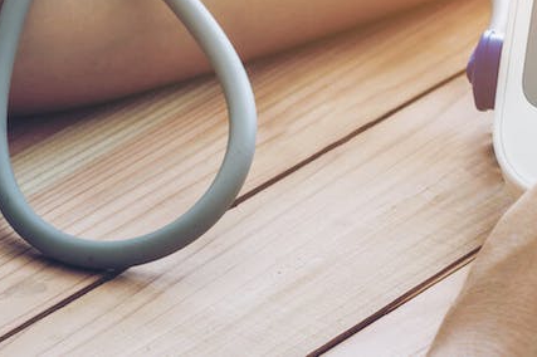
sensor-to-purple hose connector distance: 0.520 meters.
